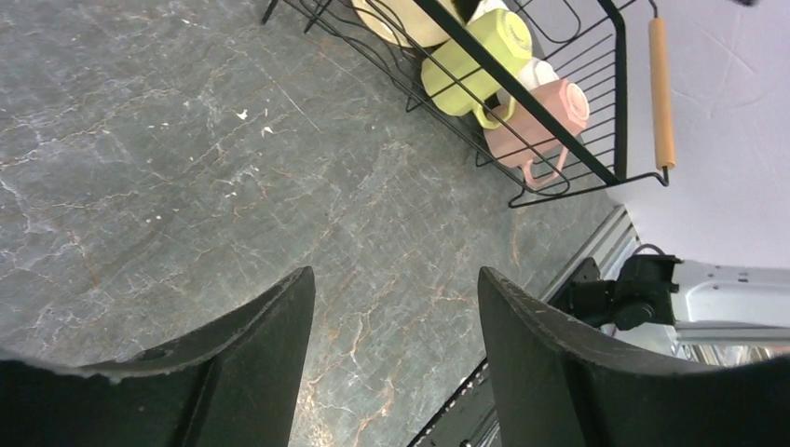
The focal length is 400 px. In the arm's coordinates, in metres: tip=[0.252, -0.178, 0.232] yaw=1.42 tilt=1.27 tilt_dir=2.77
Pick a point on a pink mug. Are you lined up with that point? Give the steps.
Pink mug: at (561, 97)
Where the gripper would land if lowered vertically: (239, 318)
Offset right in the picture ≈ 0.297 m
Offset up in the picture ≈ 0.255 m
Picture right, in the arm's axes = (cos(yaw), sin(yaw)) = (cos(1.42), sin(1.42)) = (0.150, 0.989)
Picture up, in the arm's axes = (-sin(yaw), cos(yaw)) = (-0.989, 0.150)
Move = offset right · picture right + offset up · picture up = 0.297 · (0.150, 0.989) + 0.255 · (-0.989, 0.150) = (-0.208, 0.332) m
Target = tip + move = (0.252, -0.178) + (-0.208, 0.332) = (0.044, 0.154) m
Distance to move = √((-0.208)² + 0.332²) = 0.392 m
Lined up (within 0.02 m)? 0.392 ≥ 0.02, so no
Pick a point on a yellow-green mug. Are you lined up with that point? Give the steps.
Yellow-green mug: at (500, 32)
Where the gripper would land if lowered vertically: (239, 318)
Offset right in the picture ≈ 0.192 m
Offset up in the picture ≈ 0.287 m
Picture right, in the arm's axes = (cos(yaw), sin(yaw)) = (cos(1.42), sin(1.42)) = (0.150, 0.989)
Picture up, in the arm's axes = (-sin(yaw), cos(yaw)) = (-0.989, 0.150)
Move = offset right · picture right + offset up · picture up = 0.192 · (0.150, 0.989) + 0.287 · (-0.989, 0.150) = (-0.255, 0.233) m
Target = tip + move = (0.252, -0.178) + (-0.255, 0.233) = (-0.003, 0.055) m
Distance to move = √((-0.255)² + 0.233²) = 0.345 m
Lined up (within 0.02 m)? 0.345 ≥ 0.02, so no
